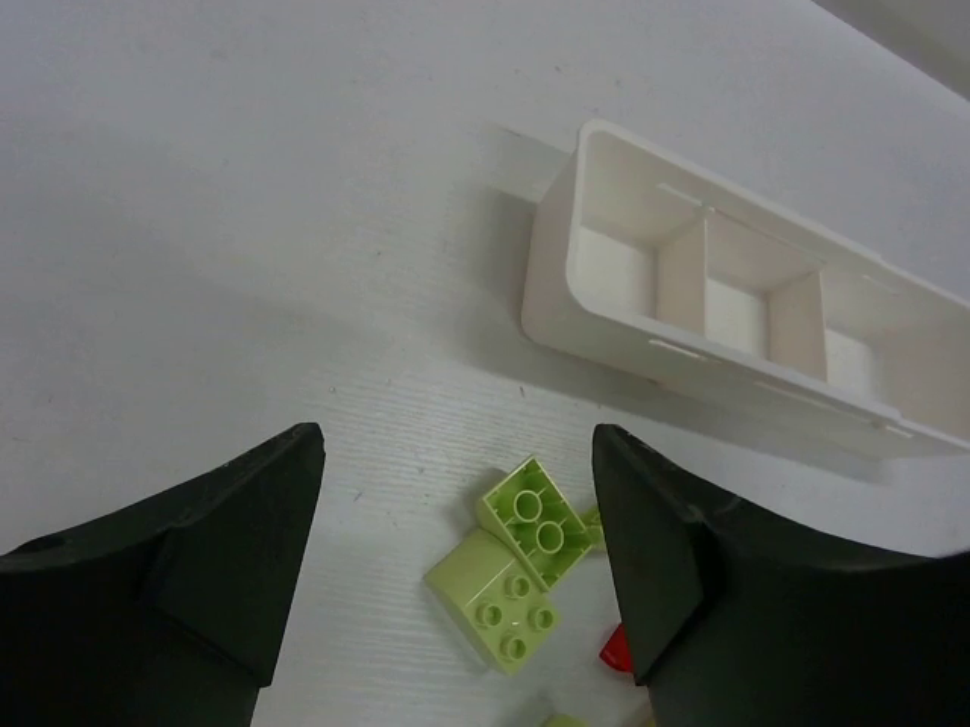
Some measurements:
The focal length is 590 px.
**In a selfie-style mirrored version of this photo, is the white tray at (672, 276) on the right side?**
No

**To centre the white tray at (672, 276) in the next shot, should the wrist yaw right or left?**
Right

